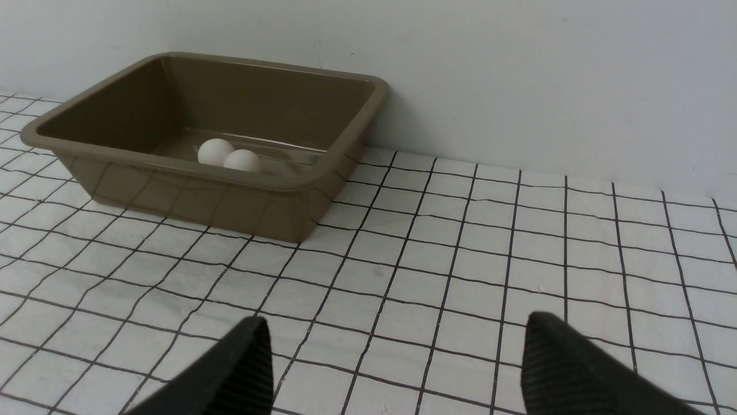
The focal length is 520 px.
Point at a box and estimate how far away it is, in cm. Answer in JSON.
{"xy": [322, 173], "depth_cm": 44.3}
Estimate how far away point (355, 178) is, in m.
0.61
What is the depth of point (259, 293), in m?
0.46
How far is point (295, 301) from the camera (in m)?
0.45
